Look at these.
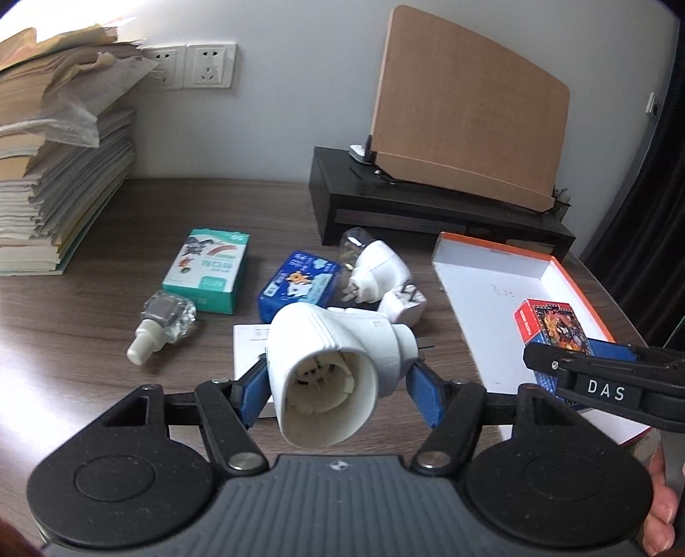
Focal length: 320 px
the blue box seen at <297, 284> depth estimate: 302 millimetres
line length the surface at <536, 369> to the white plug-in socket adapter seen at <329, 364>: 134 millimetres
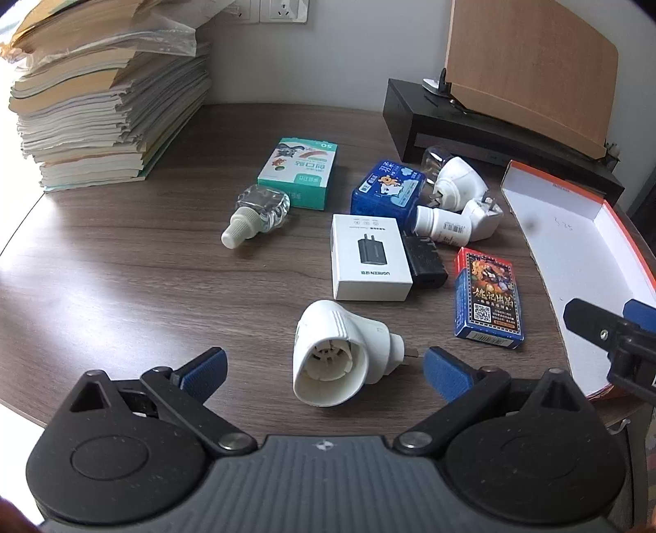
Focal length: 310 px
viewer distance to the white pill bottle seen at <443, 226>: 272 millimetres
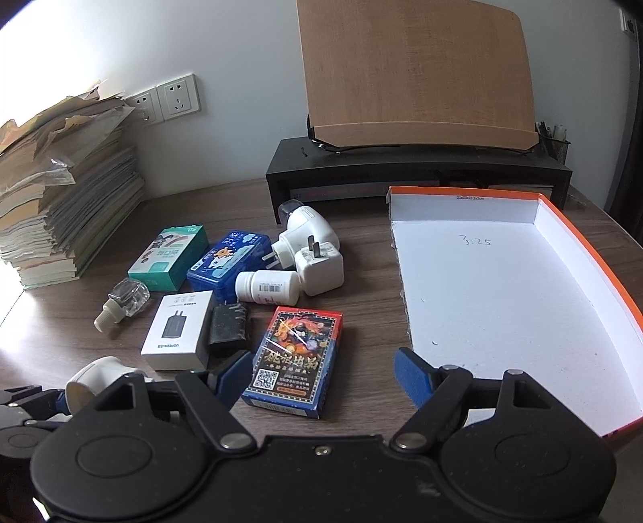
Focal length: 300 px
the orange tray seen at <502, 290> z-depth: 266 millimetres
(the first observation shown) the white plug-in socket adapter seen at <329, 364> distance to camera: 128 millimetres
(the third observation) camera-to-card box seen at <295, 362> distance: 213 millimetres
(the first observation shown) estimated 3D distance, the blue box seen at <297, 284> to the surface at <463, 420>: 242 millimetres
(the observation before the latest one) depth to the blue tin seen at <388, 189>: 290 millimetres
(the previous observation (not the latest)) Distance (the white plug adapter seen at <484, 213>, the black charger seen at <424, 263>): 95 millimetres
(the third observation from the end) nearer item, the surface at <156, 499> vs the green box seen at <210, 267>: the surface at <156, 499>
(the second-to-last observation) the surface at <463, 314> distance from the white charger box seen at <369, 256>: 88 millimetres
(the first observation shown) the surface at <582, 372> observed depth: 115 millimetres
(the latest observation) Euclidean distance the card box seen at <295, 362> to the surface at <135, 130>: 606 millimetres
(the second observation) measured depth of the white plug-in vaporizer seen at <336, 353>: 173 millimetres
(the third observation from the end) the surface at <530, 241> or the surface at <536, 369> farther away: the surface at <530, 241>
